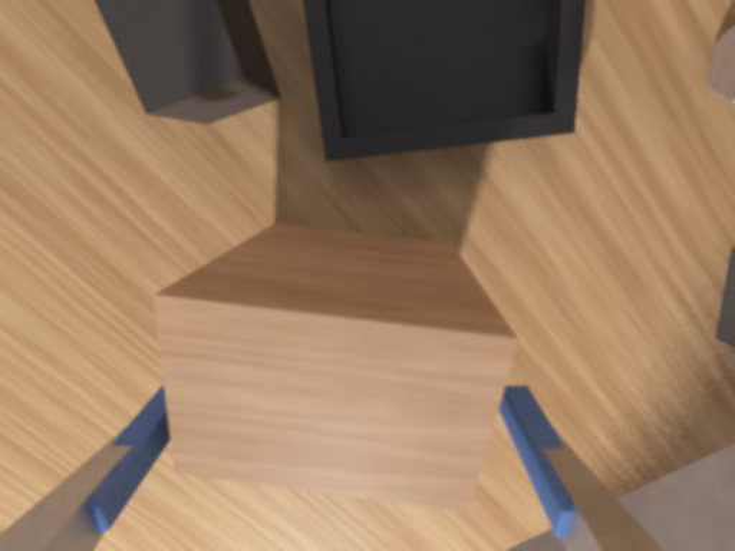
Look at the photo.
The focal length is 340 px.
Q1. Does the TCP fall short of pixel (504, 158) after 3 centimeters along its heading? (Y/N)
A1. Y

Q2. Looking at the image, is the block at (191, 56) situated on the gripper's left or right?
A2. left

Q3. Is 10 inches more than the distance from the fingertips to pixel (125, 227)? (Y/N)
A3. Y

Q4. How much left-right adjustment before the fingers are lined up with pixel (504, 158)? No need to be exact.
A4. right 0.06 meters

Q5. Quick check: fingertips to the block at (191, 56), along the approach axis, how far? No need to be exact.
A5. around 0.03 meters

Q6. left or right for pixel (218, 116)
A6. left

